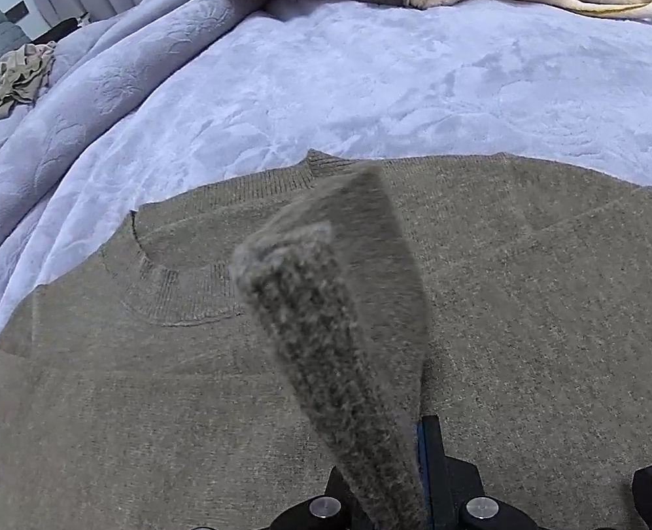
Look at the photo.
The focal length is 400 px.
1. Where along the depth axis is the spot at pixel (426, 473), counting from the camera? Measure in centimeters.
Depth: 8.1 cm.
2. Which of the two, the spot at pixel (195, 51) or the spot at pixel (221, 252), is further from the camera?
The spot at pixel (195, 51) sits farther back.
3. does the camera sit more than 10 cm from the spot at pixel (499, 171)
yes
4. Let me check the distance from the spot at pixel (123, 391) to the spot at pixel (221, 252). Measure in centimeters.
Close to 9.3 cm.
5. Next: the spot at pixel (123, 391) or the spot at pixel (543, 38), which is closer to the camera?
Pretty sure it's the spot at pixel (123, 391).
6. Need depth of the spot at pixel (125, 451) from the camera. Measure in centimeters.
I'd estimate 17.2 cm.
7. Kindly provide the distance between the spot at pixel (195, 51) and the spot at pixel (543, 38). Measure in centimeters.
Around 39.4 cm.
